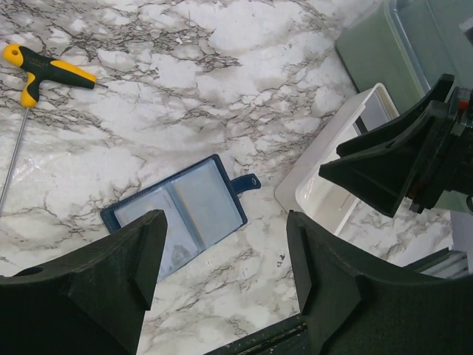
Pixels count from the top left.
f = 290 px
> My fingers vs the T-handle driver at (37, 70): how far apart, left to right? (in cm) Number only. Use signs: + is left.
18.6
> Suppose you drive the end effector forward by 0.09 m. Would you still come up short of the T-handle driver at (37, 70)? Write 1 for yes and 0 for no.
1
